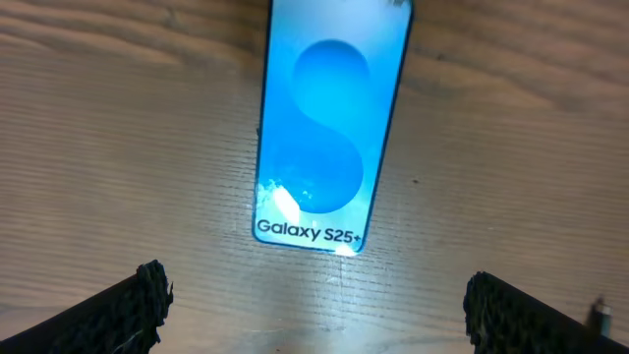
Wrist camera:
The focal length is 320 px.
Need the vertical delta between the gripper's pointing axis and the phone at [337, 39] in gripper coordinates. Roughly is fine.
0.06 metres up.

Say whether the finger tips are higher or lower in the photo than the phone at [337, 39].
Lower.

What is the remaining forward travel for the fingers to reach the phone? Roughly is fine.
0.11 metres.

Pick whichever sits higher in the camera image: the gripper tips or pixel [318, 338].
The gripper tips.

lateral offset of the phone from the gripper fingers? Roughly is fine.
0.01 metres to the right.

